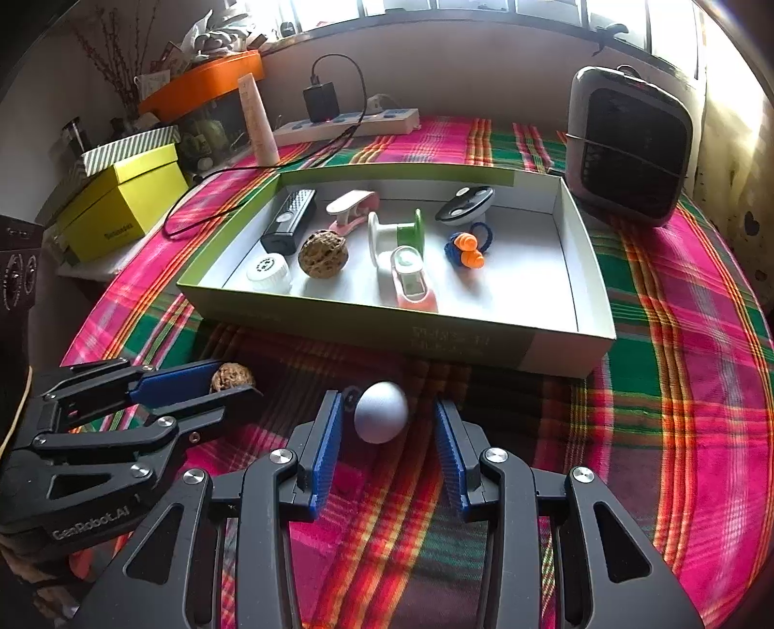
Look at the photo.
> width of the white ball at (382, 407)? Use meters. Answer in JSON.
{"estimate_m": 0.020}
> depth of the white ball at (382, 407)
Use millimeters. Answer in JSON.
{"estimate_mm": 108}
